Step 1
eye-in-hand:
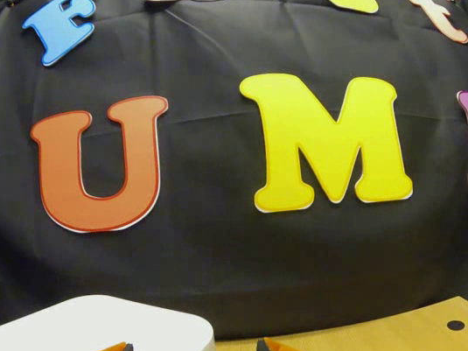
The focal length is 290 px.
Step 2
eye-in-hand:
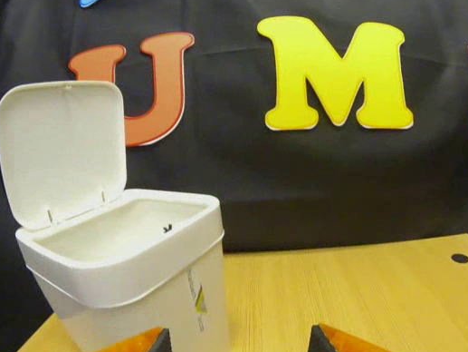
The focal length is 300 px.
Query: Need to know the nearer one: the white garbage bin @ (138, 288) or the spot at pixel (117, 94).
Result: Checking the white garbage bin @ (138, 288) against the spot at pixel (117, 94), the one with less depth is the white garbage bin @ (138, 288).
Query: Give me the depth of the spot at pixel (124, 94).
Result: The spot at pixel (124, 94) appears at a camera distance of 60.1 centimeters.
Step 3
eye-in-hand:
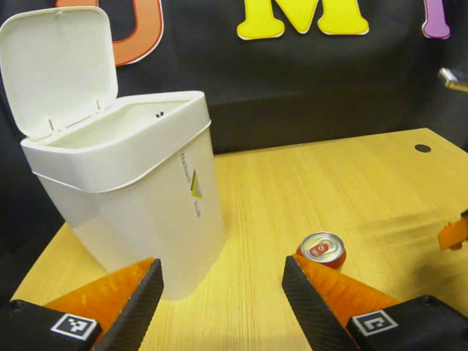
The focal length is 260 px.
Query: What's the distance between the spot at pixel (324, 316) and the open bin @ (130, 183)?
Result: distance from the spot at pixel (324, 316) to the open bin @ (130, 183) is roughly 19.1 centimeters
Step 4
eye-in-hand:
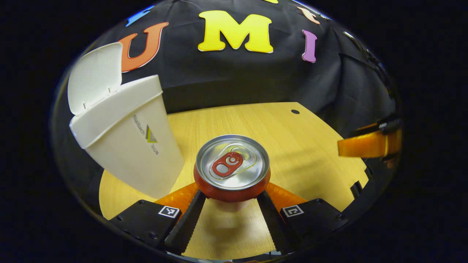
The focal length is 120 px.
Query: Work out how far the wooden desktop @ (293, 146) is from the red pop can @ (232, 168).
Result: Taking depth into account, the wooden desktop @ (293, 146) and the red pop can @ (232, 168) are 36.7 centimeters apart.
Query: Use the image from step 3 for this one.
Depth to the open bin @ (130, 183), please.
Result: The open bin @ (130, 183) has a depth from the camera of 21.6 centimeters.
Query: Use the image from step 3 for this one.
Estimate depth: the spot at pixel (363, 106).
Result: The spot at pixel (363, 106) appears at a camera distance of 63.5 centimeters.
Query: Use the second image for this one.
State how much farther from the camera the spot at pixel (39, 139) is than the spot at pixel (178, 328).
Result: Relative to the camera, the spot at pixel (39, 139) is deeper than the spot at pixel (178, 328) by 4.1 centimeters.
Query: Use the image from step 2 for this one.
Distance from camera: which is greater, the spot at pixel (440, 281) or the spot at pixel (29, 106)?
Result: Between the spot at pixel (29, 106) and the spot at pixel (440, 281), the one that lies farther from the camera is the spot at pixel (440, 281).
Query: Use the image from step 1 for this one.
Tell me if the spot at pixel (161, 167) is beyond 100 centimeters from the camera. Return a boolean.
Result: false
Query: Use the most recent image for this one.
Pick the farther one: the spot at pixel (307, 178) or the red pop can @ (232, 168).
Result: Between the spot at pixel (307, 178) and the red pop can @ (232, 168), the one lying at greater depth is the spot at pixel (307, 178).
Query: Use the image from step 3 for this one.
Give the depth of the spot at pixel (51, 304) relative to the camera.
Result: The distance between the camera and the spot at pixel (51, 304) comes out to 8.1 centimeters.
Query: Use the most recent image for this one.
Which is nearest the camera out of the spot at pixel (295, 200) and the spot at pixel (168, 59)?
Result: Between the spot at pixel (168, 59) and the spot at pixel (295, 200), the nearer to the camera turns out to be the spot at pixel (295, 200).
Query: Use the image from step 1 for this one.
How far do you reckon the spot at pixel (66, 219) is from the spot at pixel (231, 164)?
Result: The real-world distance between the spot at pixel (66, 219) and the spot at pixel (231, 164) is approximately 35.0 centimeters.
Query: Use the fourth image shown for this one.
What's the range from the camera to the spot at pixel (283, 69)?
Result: The camera is separated from the spot at pixel (283, 69) by 47.0 centimeters.
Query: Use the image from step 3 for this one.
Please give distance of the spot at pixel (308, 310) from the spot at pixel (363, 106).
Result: The direct distance between the spot at pixel (308, 310) and the spot at pixel (363, 106) works out to 68.5 centimeters.
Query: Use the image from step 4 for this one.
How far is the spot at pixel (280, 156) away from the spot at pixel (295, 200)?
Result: The 3D distance between the spot at pixel (280, 156) and the spot at pixel (295, 200) comes to 27.9 centimeters.
